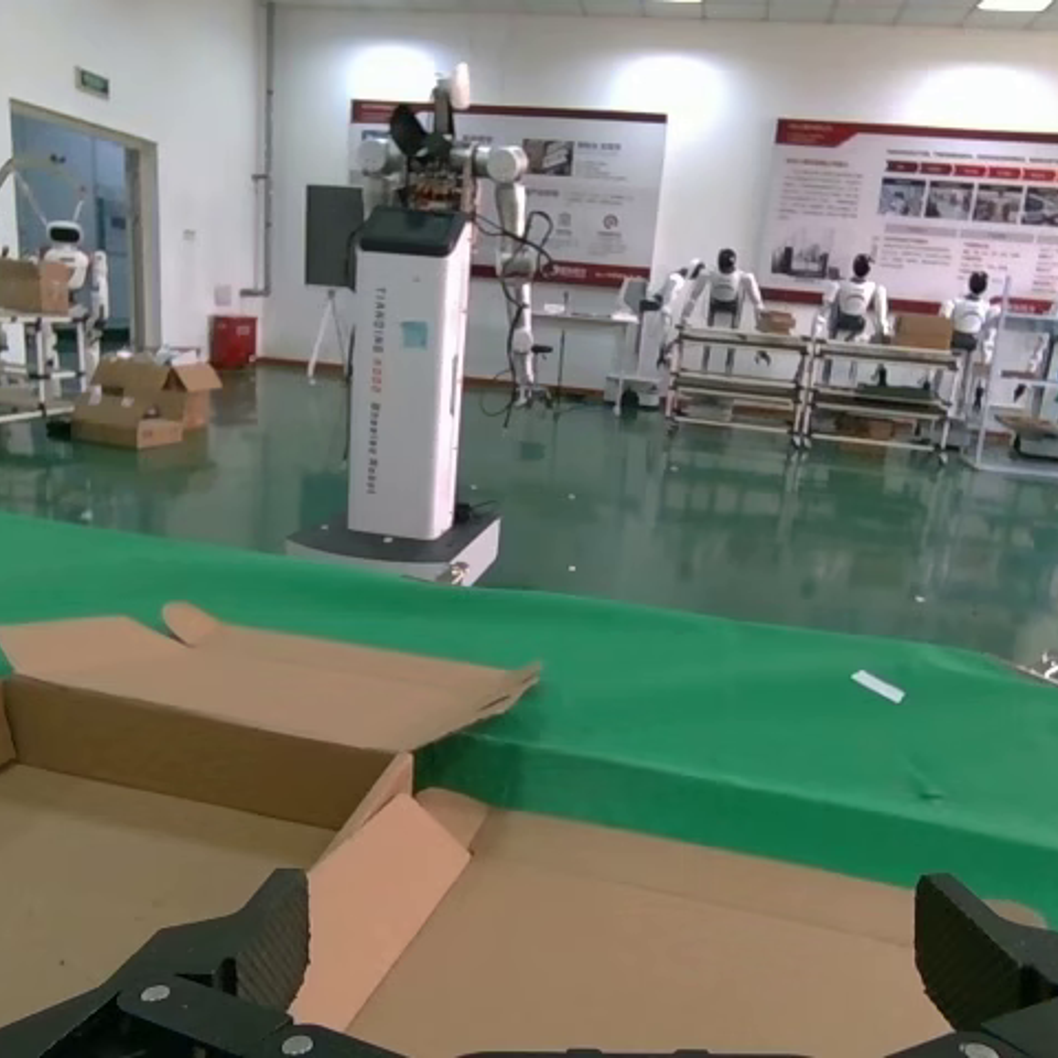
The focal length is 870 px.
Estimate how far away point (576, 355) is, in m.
6.604
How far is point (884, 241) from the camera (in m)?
6.150
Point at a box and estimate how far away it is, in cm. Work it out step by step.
Pixel: (915, 331)
Opposite edges: (896, 329), (951, 334)
Size in pixels = √((951 - 896)² + (334 - 329)²) = 55 px
Real size ≈ 35.1 cm
Distance = focal length × real size / size in pixels = 870 × 35.1 / 55 = 555.2 cm
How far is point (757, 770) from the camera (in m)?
0.533
